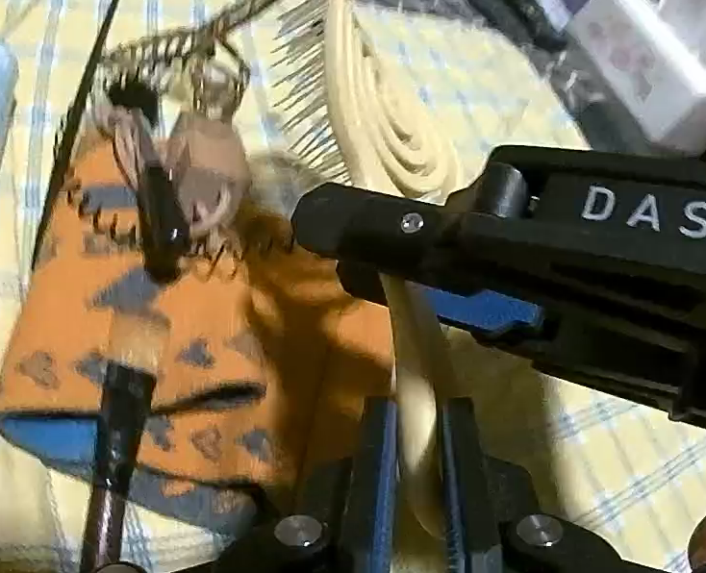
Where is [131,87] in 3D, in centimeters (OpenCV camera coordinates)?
(-10.0, -8.6, 24.2)

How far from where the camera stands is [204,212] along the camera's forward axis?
0.200 m

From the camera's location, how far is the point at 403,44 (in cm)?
39.8

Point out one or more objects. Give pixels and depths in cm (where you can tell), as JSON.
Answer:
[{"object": "black makeup brush", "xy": [117, 442], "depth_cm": 15.8}, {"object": "tissue box", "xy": [650, 66], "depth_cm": 45.7}, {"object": "coil tie", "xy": [209, 161]}, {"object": "orange patterned sock", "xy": [189, 336], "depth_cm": 18.4}]

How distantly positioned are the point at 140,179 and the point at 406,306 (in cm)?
12.0

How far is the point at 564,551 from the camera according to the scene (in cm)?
7.5

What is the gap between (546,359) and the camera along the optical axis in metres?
0.168

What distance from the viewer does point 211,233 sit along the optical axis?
0.201 meters

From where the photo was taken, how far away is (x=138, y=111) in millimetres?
226

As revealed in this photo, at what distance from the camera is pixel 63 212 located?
0.195 m

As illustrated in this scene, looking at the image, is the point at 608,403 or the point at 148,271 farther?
the point at 608,403

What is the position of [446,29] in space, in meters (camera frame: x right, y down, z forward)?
(0.072, -0.206, 0.442)

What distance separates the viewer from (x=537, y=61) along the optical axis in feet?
1.590

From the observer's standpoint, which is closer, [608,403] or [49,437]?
[49,437]

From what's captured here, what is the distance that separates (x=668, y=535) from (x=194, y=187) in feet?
0.898

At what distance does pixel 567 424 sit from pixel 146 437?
0.632 feet
